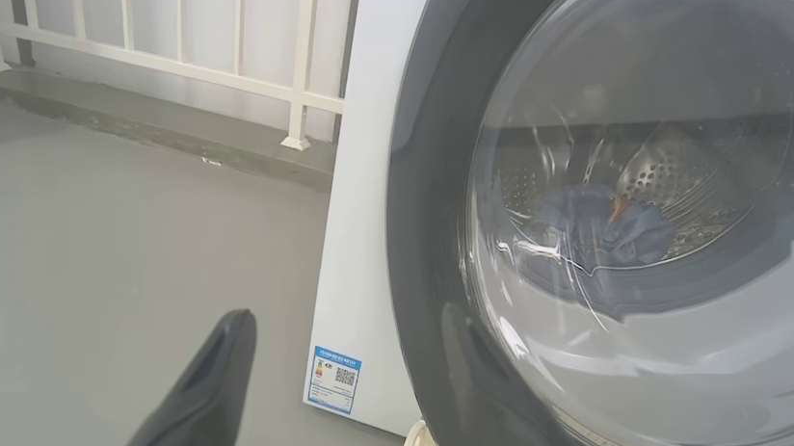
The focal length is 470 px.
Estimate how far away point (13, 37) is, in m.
1.337
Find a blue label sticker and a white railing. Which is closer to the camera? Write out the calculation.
Blue label sticker: at (334, 379), depth ≈ 62.0 cm
White railing: at (180, 64), depth ≈ 123.8 cm
Depths: 62.0 < 123.8
Answer: blue label sticker
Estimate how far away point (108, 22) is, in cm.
124.3
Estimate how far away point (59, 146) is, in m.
1.300
